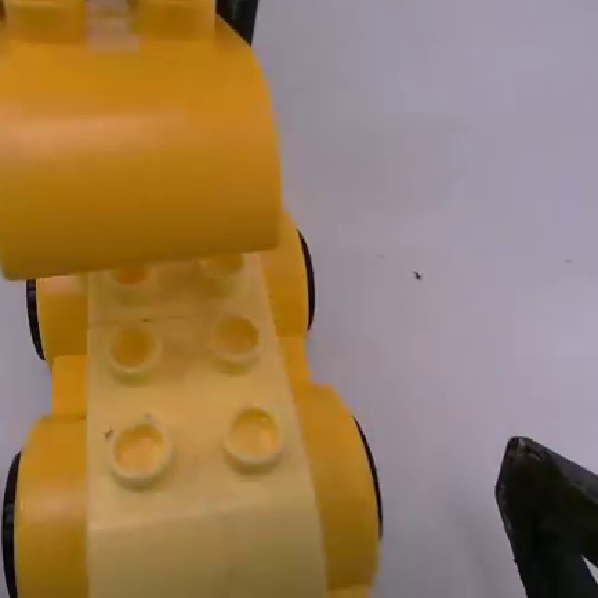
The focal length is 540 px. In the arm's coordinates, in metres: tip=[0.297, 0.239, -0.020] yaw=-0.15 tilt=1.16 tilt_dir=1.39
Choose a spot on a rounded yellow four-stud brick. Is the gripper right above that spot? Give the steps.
Rounded yellow four-stud brick: at (126, 142)
Going straight down, the gripper lands at: (234, 471)
Gap right in the picture ≈ -0.016 m
Gap up in the picture ≈ 0.014 m
Picture right, in the arm's axes = (cos(yaw), sin(yaw)) = (cos(-0.15), sin(-0.15)) = (0.989, -0.149)
Picture up, in the arm's axes = (-sin(yaw), cos(yaw)) = (0.149, 0.989)
Move = gap right × picture right + gap up × picture up = -0.016 × (0.989, -0.149) + 0.014 × (0.149, 0.989) = (-0.014, 0.016) m
Target = tip + move = (0.297, 0.239) + (-0.014, 0.016) = (0.283, 0.255) m
Length of the move = √((-0.014)² + 0.016²) = 0.021 m
Lined up (within 0.02 m)? 0.021 ≥ 0.02, so no
